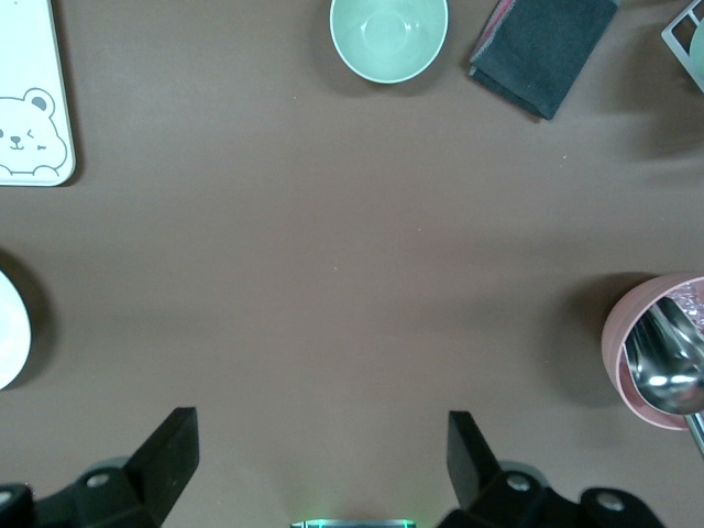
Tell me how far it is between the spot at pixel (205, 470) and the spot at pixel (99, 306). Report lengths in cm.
28.9 cm

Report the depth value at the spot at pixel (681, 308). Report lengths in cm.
52.4 cm

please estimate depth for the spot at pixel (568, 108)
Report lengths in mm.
508 mm

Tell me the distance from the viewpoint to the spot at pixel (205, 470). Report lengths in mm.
638 mm

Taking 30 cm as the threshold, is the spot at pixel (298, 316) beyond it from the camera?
yes

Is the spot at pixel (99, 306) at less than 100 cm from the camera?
yes

